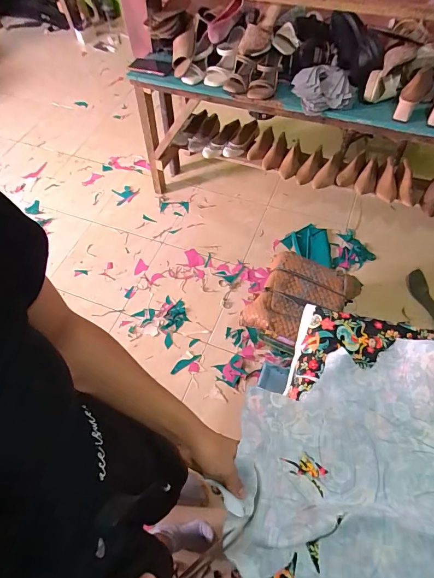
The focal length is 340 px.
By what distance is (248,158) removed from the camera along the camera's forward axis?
5.210 ft

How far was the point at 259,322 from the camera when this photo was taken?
1119mm

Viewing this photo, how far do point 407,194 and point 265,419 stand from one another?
1320 mm

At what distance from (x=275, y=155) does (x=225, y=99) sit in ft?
1.478

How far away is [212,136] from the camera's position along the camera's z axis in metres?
1.680

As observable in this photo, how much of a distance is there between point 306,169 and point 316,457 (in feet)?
4.351

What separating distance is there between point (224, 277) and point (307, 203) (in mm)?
558

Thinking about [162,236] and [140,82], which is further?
[162,236]

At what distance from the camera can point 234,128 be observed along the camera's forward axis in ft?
5.443

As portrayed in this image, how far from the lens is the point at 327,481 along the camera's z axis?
0.474m

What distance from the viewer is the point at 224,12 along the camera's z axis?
1.246m

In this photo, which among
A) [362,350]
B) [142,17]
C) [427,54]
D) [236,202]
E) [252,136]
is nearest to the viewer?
[362,350]

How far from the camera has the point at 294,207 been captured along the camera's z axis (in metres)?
1.720

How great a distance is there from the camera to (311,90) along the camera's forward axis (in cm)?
109.4

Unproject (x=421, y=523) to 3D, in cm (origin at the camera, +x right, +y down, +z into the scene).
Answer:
(26.3, 30.3, 43.5)

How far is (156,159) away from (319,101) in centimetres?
84.0

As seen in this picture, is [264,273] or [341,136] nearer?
[264,273]

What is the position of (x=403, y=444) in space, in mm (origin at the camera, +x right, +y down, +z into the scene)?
(276, 231, 500)

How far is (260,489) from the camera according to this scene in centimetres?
42.9

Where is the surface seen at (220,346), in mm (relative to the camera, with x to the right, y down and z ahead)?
(14, 232, 1357)

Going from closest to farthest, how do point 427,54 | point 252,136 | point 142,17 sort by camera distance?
point 427,54, point 142,17, point 252,136

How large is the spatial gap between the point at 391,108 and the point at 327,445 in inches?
42.38
